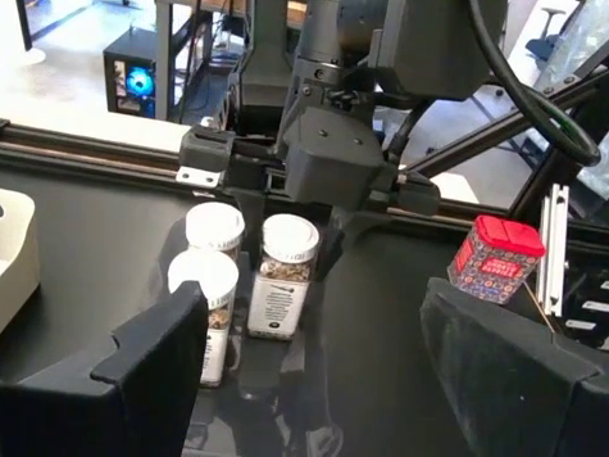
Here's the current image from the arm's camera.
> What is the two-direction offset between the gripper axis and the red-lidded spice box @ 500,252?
right: 8.6 inches; down: 4.3 inches
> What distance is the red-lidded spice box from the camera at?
16.6 inches
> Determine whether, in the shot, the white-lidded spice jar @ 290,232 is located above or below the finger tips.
above
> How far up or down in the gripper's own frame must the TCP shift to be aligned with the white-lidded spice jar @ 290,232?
down: 2.3 inches
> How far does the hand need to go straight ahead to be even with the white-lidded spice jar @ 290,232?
8.1 inches
